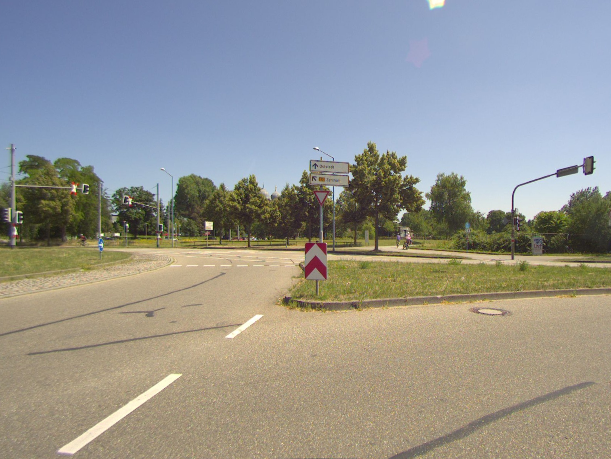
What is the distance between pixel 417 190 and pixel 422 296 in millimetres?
31033

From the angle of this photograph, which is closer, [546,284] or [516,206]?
[546,284]

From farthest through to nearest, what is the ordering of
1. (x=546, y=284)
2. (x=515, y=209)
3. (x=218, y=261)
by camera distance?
(x=515, y=209), (x=218, y=261), (x=546, y=284)

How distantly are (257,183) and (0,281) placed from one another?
4188 centimetres

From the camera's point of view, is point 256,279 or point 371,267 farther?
point 371,267

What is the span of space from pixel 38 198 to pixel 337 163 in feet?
170

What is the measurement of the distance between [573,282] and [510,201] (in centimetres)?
2053

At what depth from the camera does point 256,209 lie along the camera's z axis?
49502mm

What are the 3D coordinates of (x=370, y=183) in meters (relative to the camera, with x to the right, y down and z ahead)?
(5.89, -3.99, 33.71)

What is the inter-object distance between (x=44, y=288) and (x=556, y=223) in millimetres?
39489

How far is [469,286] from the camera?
348 inches

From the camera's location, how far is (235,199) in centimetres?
4855

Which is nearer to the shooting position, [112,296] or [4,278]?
[112,296]

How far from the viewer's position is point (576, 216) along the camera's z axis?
3310 cm

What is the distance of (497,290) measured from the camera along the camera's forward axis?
28.6ft

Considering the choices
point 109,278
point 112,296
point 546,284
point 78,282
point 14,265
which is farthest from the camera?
point 14,265

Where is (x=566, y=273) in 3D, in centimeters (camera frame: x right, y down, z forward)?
(774, 125, 1081)

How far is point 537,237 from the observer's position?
1225 inches

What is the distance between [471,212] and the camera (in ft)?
199

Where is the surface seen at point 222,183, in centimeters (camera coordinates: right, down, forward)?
(-1351, -733, 6259)

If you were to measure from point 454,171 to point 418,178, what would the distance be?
1097 inches

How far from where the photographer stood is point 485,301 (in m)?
7.90

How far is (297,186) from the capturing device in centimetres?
4420
